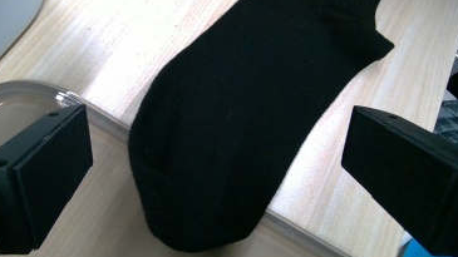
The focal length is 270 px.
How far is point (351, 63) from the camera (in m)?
0.167
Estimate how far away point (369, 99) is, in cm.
16.3
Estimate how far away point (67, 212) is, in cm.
12.1
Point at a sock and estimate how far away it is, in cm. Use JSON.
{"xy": [241, 93], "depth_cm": 14.9}
